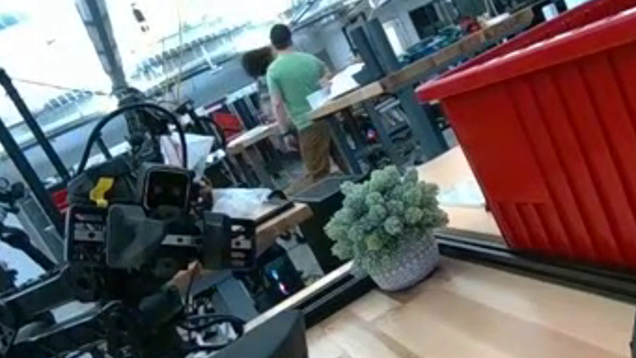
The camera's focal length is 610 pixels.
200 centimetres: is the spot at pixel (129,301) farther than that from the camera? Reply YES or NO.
NO
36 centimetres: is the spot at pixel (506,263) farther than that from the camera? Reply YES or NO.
YES
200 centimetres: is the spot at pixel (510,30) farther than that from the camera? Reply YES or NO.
YES
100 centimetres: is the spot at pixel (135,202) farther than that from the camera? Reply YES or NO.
NO
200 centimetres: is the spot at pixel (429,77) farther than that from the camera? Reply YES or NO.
YES
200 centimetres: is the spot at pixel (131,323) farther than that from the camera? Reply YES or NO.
NO
